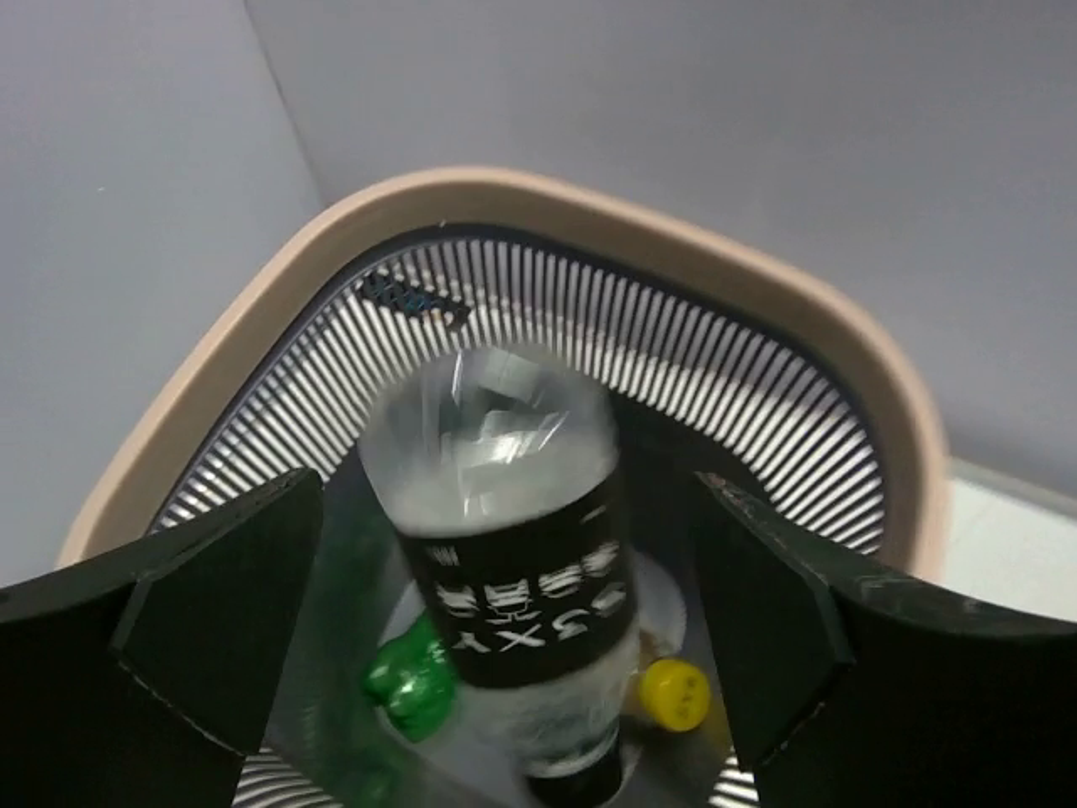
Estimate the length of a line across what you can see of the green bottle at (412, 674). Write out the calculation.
True size ~ 6.5 cm
Edge pixels: (387, 641), (446, 717)
Size in pixels = sqrt((446 - 387)**2 + (717 - 641)**2) = 96 px
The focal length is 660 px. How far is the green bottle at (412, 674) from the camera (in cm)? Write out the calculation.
Depth = focal length * true size / size in pixels = 660 * 6.5 / 96 = 44.7 cm
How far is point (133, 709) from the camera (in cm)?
8.2
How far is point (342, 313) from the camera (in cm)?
28.0
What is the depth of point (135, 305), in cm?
47.1
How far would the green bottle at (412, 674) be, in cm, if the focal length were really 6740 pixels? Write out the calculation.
Depth = focal length * true size / size in pixels = 6740 * 6.5 / 96 = 456.4 cm
